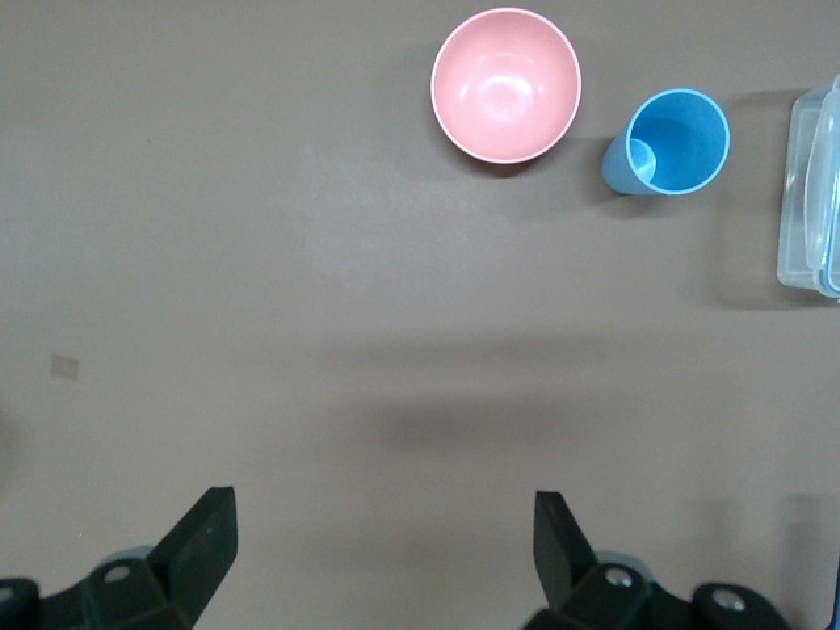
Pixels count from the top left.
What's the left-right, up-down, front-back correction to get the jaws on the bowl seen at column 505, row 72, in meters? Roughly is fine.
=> 0.09 to the right, then 0.26 up, then 0.35 forward
